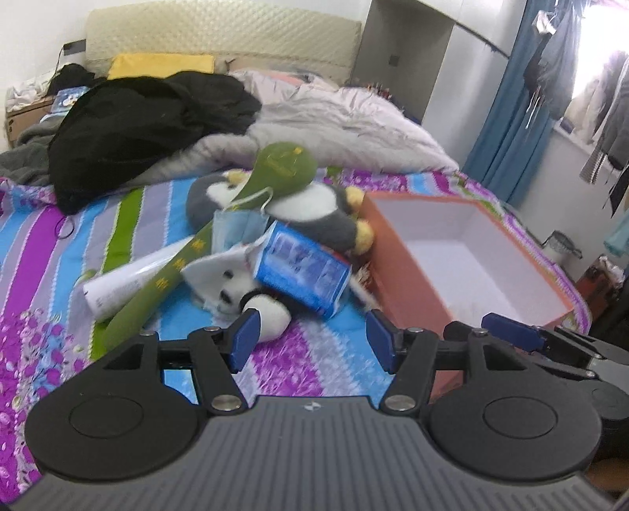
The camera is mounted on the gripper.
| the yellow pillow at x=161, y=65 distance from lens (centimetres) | 124.5 |
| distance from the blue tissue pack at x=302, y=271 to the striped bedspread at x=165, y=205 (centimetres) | 32.0 |
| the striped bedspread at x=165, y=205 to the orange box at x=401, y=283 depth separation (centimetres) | 12.0 |
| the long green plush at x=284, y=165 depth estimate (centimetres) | 45.6 |
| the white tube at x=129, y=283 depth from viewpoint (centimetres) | 33.8 |
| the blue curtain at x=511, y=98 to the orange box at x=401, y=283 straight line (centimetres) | 236.2 |
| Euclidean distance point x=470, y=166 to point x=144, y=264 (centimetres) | 263.3 |
